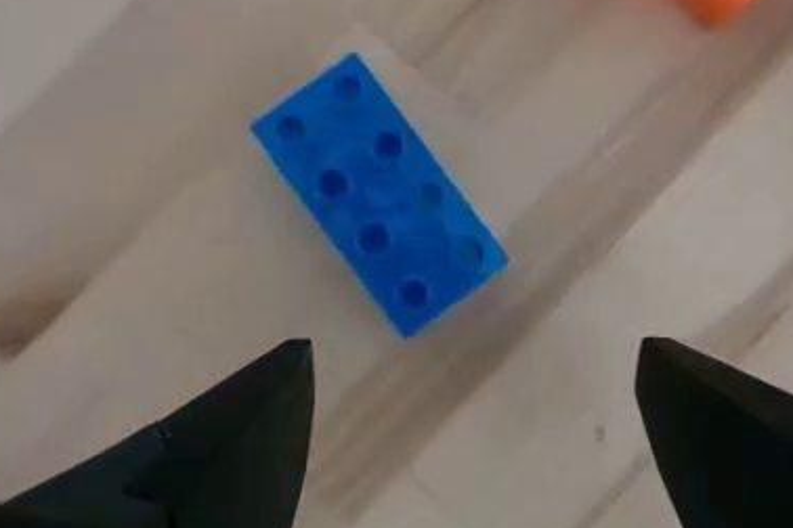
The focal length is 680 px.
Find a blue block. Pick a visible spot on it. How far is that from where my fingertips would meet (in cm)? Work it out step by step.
Where the fingertips would meet: pixel (477, 366), depth ≈ 10.9 cm
Blue block: pixel (349, 151), depth ≈ 16.4 cm
Forward = object depth - fingertip depth = 16.4 - 10.9 = 5.5 cm
Right of the fingertips ≈ -2.5 cm
Down from the fingertips ≈ -4.2 cm
Distance = √(forward² + right² + down²) = √(5.5² + (-2.5)² + (-4.2)²) = 7.4 cm
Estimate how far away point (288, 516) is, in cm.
9.1
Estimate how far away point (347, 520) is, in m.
0.179
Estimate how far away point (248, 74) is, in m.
0.188
